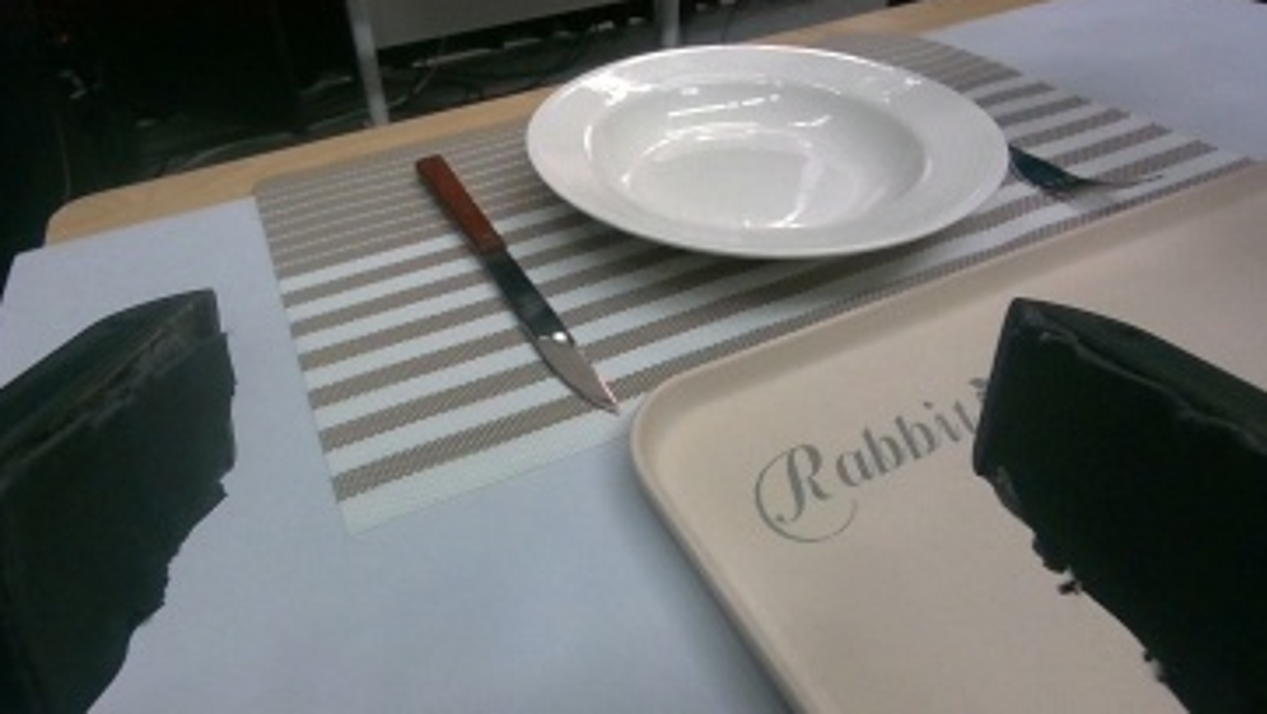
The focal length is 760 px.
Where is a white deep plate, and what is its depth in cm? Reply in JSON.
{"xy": [764, 145], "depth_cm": 40.0}
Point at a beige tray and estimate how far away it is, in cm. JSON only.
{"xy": [911, 488], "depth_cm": 22.9}
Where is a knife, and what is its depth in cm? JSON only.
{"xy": [516, 281], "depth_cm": 32.4}
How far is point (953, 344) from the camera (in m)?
0.277
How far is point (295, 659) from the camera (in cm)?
20.4
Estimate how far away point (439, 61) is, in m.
2.159
